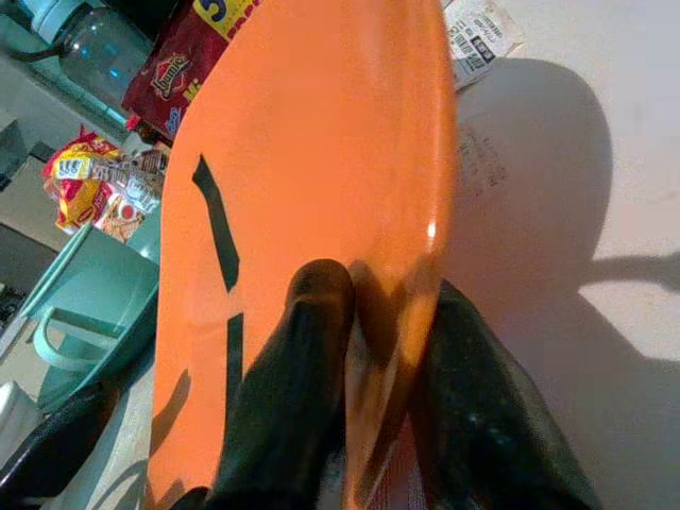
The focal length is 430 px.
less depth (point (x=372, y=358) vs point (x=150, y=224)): Point (x=372, y=358).
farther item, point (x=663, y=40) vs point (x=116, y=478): Point (x=116, y=478).
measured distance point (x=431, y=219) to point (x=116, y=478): 263 millimeters.
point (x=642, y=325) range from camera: 89 millimeters.
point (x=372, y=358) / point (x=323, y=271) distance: 19 millimeters.
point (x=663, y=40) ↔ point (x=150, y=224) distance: 413 millimeters.
